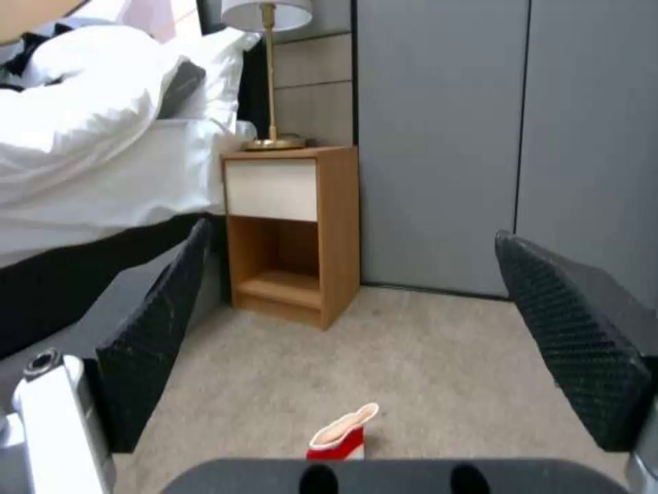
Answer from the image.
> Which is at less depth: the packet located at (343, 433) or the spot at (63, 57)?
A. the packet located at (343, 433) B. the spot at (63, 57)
A
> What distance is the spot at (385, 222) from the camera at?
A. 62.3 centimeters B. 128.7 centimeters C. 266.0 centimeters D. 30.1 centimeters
B
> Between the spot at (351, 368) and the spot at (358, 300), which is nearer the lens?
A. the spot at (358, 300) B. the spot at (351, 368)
B
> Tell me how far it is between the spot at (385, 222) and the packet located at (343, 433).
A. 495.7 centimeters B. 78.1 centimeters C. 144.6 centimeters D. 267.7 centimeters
B
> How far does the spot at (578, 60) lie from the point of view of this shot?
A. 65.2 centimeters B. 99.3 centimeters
B
